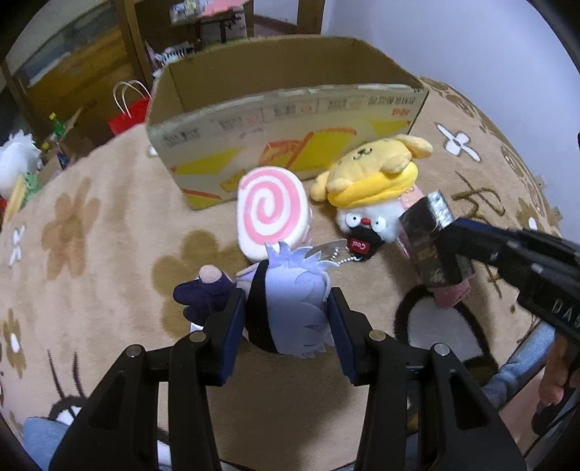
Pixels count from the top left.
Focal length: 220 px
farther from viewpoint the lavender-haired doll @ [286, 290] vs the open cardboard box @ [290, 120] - the open cardboard box
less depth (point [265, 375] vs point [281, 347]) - point [281, 347]
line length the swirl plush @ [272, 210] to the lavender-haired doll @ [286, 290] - 6.6 cm
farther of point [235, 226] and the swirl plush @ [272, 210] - point [235, 226]
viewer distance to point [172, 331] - 16.7 cm
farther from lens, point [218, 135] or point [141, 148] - point [141, 148]
